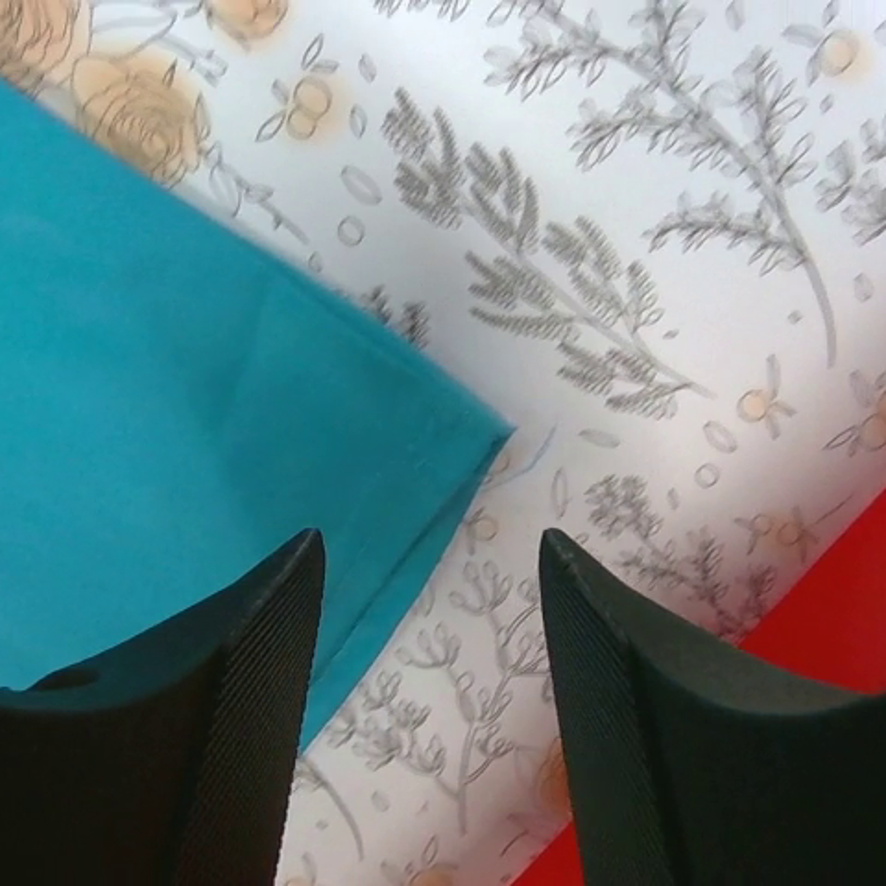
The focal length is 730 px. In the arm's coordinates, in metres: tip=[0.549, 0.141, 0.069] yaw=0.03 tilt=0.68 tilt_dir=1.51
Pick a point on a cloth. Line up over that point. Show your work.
Cloth: at (106, 401)
Where the gripper would land: (419, 486)
Offset right in the picture ≈ -0.081 m
Offset up in the picture ≈ 0.023 m
Picture right, in the arm's axes = (cos(yaw), sin(yaw)) = (cos(0.03), sin(0.03)) = (1.000, 0.030)
Picture up, in the arm's axes = (-sin(yaw), cos(yaw)) = (-0.030, 1.000)
Move = offset right × picture right + offset up × picture up = -0.081 × (1.000, 0.030) + 0.023 × (-0.030, 1.000) = (-0.082, 0.021) m
New position = tip + move = (0.549, 0.141) + (-0.082, 0.021) = (0.467, 0.162) m
Length of the move = √((-0.082)² + 0.021²) = 0.085 m
Already lined up (within 0.02 m)? 0.085 ≥ 0.02, so no
